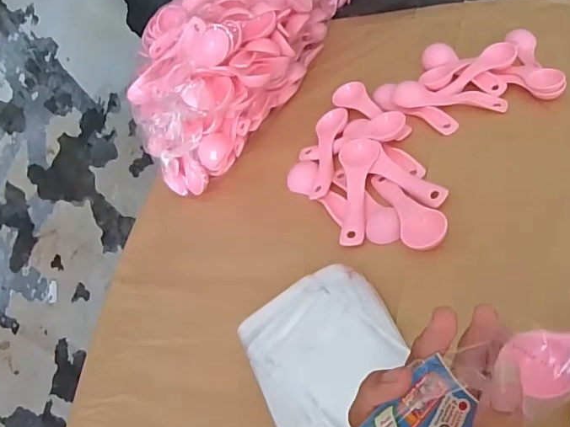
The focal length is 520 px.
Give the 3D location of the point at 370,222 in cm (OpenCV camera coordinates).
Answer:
(7.1, 0.7, 42.6)

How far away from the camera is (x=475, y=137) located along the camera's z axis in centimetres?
44.2

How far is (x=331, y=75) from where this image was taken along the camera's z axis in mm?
594

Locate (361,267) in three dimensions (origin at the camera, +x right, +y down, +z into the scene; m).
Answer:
(0.060, 0.043, 0.407)

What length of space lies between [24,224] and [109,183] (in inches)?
9.48

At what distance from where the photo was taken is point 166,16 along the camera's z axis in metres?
0.537

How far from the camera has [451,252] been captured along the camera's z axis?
37.1 cm

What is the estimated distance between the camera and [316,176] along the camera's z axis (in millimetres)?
495

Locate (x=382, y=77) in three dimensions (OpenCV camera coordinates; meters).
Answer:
(0.099, -0.150, 0.545)

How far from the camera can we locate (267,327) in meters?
0.393

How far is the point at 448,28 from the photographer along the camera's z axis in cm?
57.9

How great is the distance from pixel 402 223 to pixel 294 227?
4.33 inches

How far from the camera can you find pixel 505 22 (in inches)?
21.60

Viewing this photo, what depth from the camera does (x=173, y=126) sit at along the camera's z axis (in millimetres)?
504
